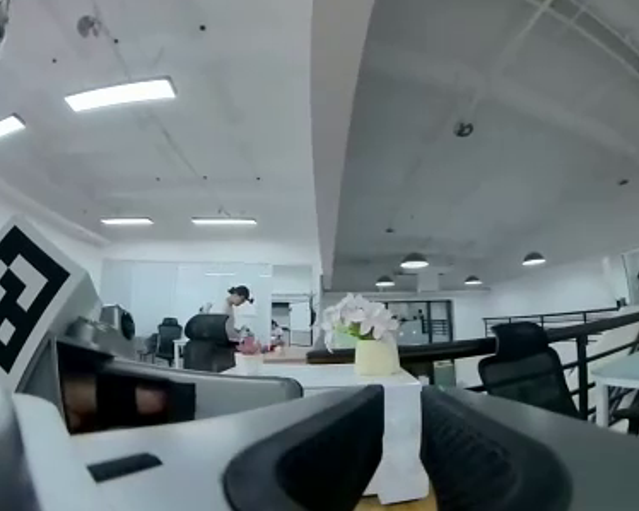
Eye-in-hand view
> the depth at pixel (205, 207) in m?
4.47 metres.
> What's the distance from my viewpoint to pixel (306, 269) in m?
5.81 metres.
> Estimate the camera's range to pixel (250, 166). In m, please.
3.44 metres.
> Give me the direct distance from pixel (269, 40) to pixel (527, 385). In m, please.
2.87 metres.
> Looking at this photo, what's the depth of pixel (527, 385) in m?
0.77 metres.
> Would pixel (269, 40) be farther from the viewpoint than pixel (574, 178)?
No.
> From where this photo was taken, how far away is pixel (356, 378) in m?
0.50 metres.
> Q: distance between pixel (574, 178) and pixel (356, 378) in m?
4.17 metres.
